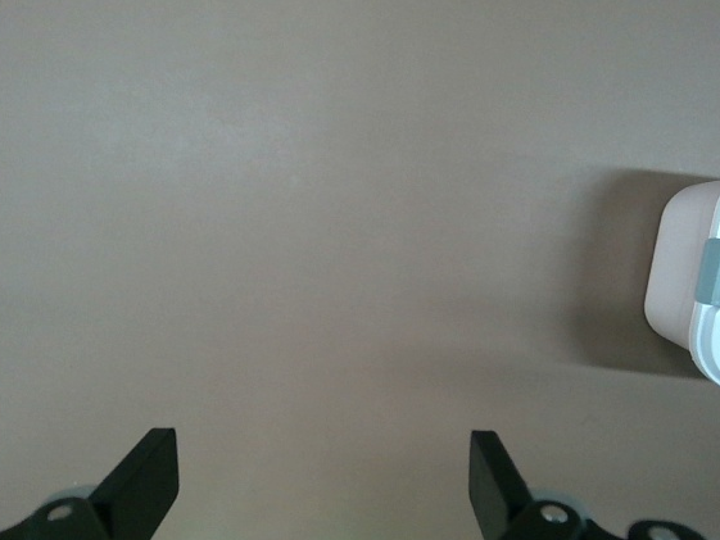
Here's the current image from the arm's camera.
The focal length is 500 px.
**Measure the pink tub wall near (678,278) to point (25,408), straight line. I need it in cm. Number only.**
82.7

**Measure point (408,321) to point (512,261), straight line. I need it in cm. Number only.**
15.3

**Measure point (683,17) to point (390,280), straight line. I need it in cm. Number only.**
47.5

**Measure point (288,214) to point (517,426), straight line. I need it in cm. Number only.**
41.1

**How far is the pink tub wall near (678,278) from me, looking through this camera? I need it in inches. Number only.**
21.9

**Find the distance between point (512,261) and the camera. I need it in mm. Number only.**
635

